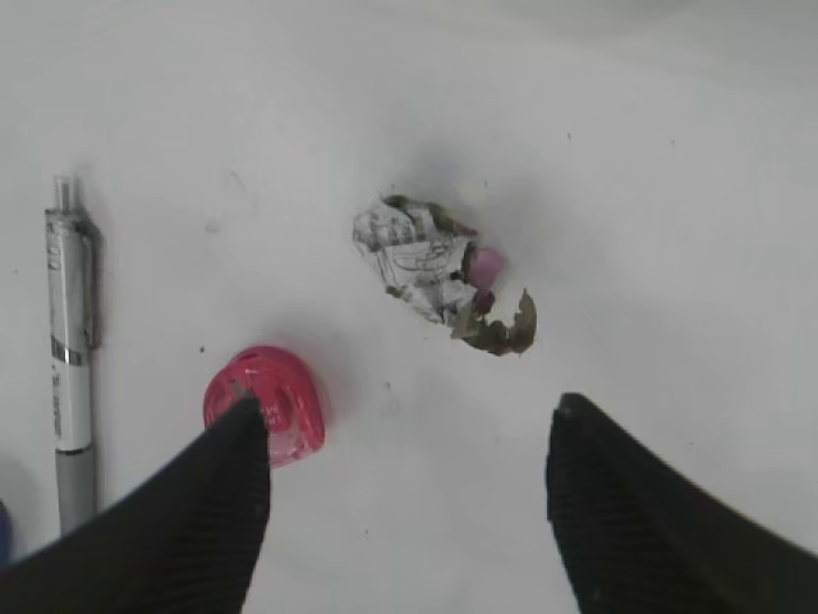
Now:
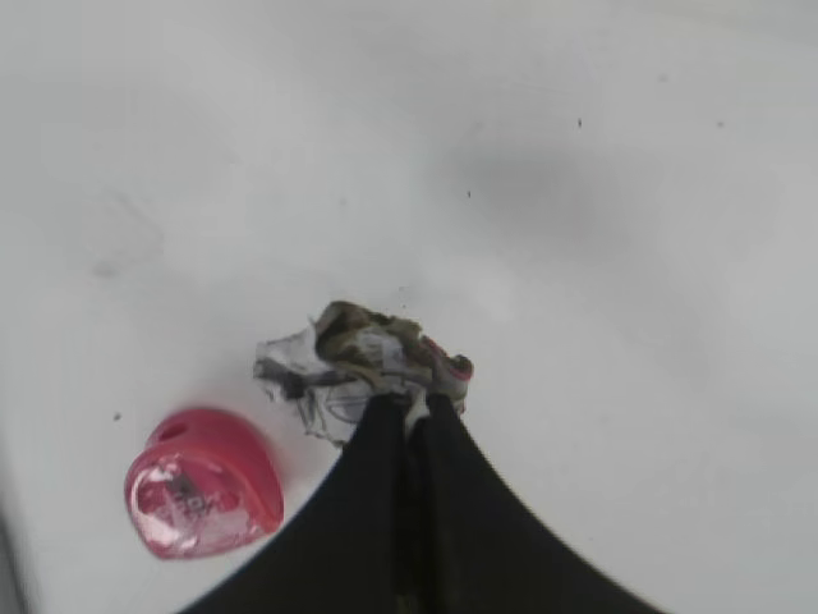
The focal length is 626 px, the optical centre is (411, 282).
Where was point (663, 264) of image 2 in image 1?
[639, 248]
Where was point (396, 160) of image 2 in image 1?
[435, 155]
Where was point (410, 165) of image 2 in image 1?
[445, 159]
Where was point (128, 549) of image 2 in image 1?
hidden
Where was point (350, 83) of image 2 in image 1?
[405, 96]
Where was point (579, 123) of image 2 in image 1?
[572, 134]
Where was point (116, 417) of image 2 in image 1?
[201, 349]
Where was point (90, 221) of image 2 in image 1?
[205, 188]
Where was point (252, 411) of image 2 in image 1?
[307, 352]
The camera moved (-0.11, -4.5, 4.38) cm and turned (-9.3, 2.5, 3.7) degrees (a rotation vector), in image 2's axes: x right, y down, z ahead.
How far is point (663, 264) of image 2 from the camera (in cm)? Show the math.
Match in image 1: (639, 248)
Lens distortion: small
With the camera's turn undone = (639, 248) rotated by (9.3, -2.5, -3.7) degrees = (608, 132)
Parallax in y = 132 − 264 = -132 px
Pixels from centre = 132 − 282 = -150 px
Depth = (focal length × move down − pixels from centre × move ahead) / parallax = (626 × (-4.5) − (-150) × 4.38) / (-132) = (-2817 − (-657)) / (-132) = -2160 / (-132) = 16.4 cm
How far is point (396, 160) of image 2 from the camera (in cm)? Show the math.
Match in image 1: (435, 155)
Lens distortion: small
With the camera's turn undone = (435, 155) rotated by (9.3, -2.5, -3.7) degrees = (396, 44)
Parallax in y = 44 − 160 = -116 px
Pixels from centre = 44 − 282 = -238 px
Depth = (focal length × move down − pixels from centre × move ahead) / parallax = (626 × (-4.5) − (-238) × 4.38) / (-116) = (-2817 − (-1042.44)) / (-116) = -1774.56 / (-116) = 15.3 cm
